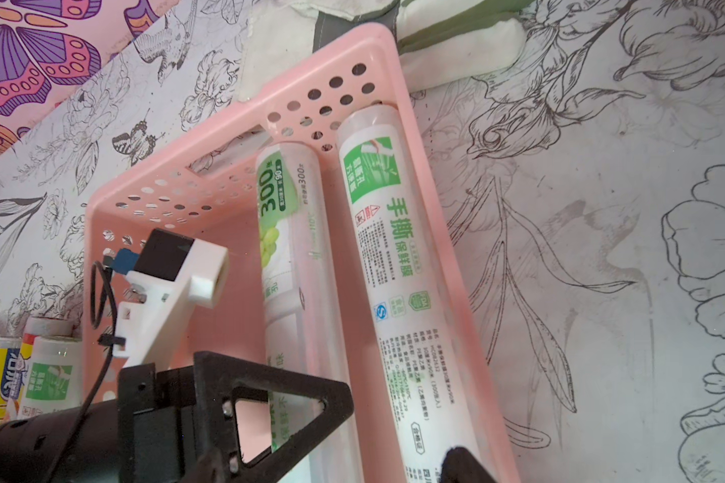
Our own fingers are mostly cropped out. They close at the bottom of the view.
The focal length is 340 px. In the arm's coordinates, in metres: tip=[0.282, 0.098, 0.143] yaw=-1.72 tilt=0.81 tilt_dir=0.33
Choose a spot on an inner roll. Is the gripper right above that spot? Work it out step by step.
Inner roll: at (288, 239)
Where the gripper would land: (410, 422)
Offset right in the picture ≈ -0.071 m
Offset up in the picture ≈ 0.096 m
Picture right, in the arm's axes = (cos(yaw), sin(yaw)) = (cos(-1.72), sin(-1.72)) = (-0.149, -0.989)
Picture up, in the arm's axes = (-sin(yaw), cos(yaw)) = (0.989, -0.149)
Move = offset right · picture right + offset up · picture up = -0.071 · (-0.149, -0.989) + 0.096 · (0.989, -0.149) = (0.106, 0.056) m
Goal = tip + move = (0.282, 0.098) + (0.106, 0.056) = (0.388, 0.154) m
Length of the move = √(0.106² + 0.056²) = 0.120 m
Lined up (within 0.02 m)? 0.120 ≥ 0.02, so no
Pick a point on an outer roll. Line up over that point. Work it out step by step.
Outer roll: at (387, 239)
Where the gripper would land: (410, 422)
Offset right in the picture ≈ -0.008 m
Offset up in the picture ≈ 0.089 m
Picture right, in the arm's axes = (cos(yaw), sin(yaw)) = (cos(-1.72), sin(-1.72)) = (-0.149, -0.989)
Picture up, in the arm's axes = (-sin(yaw), cos(yaw)) = (0.989, -0.149)
Move = offset right · picture right + offset up · picture up = -0.008 · (-0.149, -0.989) + 0.089 · (0.989, -0.149) = (0.089, -0.005) m
Goal = tip + move = (0.282, 0.098) + (0.089, -0.005) = (0.371, 0.093) m
Length of the move = √(0.089² + (-0.005)²) = 0.089 m
Already lined up (within 0.02 m)? 0.089 ≥ 0.02, so no
